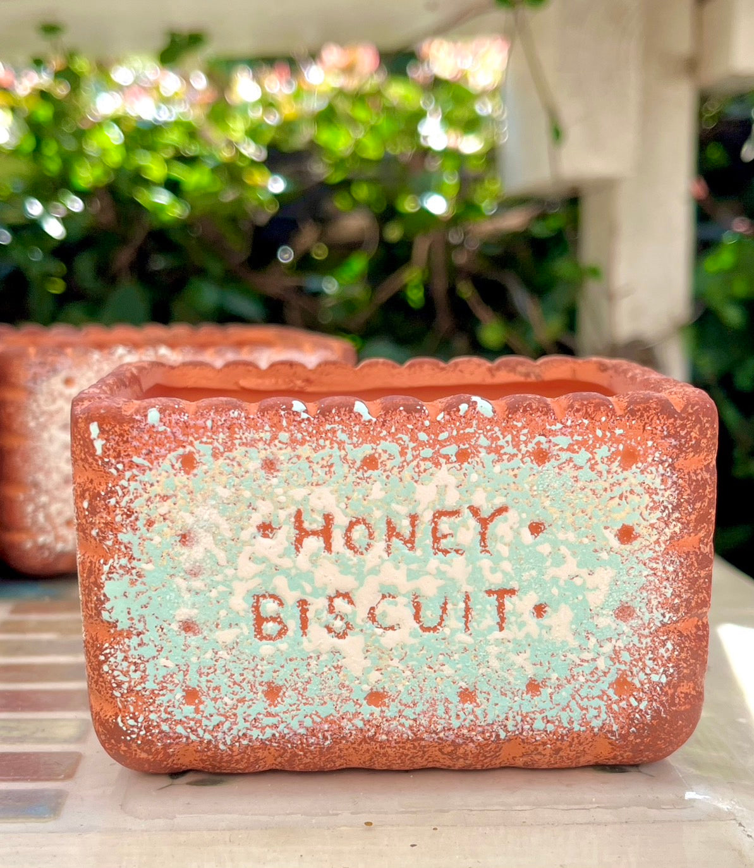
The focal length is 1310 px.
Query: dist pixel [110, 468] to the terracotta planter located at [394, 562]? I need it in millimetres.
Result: ~70 mm.
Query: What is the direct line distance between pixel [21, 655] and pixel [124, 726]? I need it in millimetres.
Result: ~93 mm.
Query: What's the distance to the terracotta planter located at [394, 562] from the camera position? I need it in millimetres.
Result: ~312 mm.
